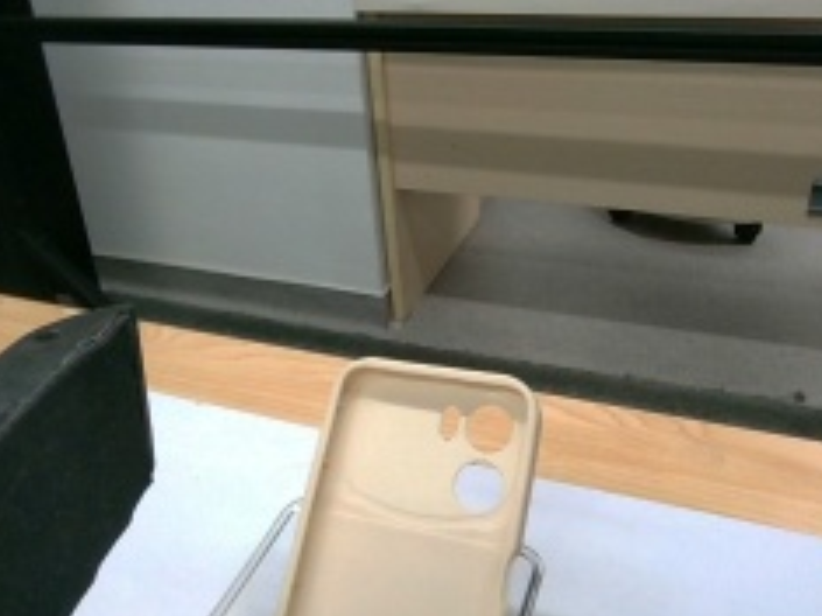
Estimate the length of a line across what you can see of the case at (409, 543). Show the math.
Physical size ≈ 8.8 cm
Endpoints: (302, 522), (539, 570)
Size in the image = √((539 - 302)² + (570 - 522)²) = 242 px
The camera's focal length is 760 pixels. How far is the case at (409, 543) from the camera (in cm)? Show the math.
Distance from the camera = focal length × physical size / size in the image = 760 × 8.8 / 242 = 27.6 cm
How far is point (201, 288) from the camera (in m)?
1.885
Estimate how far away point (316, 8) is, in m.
1.399
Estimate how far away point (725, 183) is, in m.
1.334
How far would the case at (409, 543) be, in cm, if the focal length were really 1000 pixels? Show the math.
Distance from the camera = focal length × physical size / size in the image = 1000 × 8.8 / 242 = 36.4 cm
